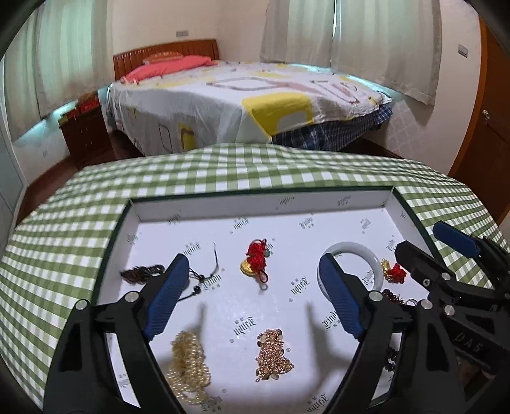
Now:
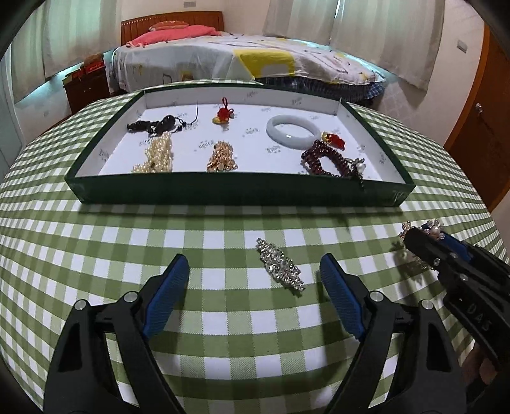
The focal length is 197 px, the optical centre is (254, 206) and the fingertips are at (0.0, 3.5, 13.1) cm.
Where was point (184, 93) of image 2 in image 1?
[190, 205]
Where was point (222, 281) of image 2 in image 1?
out of view
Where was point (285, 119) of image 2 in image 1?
[338, 249]
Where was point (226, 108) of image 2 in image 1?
[257, 240]
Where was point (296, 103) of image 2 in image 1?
[343, 203]
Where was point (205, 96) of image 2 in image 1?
[221, 208]
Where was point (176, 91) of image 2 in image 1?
[178, 203]
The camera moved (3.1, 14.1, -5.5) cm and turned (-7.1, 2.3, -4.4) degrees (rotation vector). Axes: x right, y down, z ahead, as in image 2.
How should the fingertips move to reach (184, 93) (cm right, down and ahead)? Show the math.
Same point in image 1: (190, 205)
Lens distortion: too large to triangulate
Depth: about 25.0 cm
Right of the camera: about -10.8 cm
Down from the camera: about -17.1 cm
From the fingertips = (right, down, depth) - fingertips = (-10.8, -17.1, 25.0) - (0.0, 3.5, 13.1) = (-10.8, -20.6, 11.9) cm
Would the fingertips close on that exact spot? no
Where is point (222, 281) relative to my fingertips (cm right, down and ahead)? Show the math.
Same point in image 1: out of view, so can't triangulate
Depth: about 11.4 cm
Right of the camera: about -2.0 cm
Down from the camera: about 4.7 cm
From the fingertips = (right, down, depth) - fingertips = (-2.0, 4.7, 11.4) - (0.0, 3.5, 13.1) = (-2.0, 1.2, -1.7) cm
Would the fingertips close on that exact spot? yes
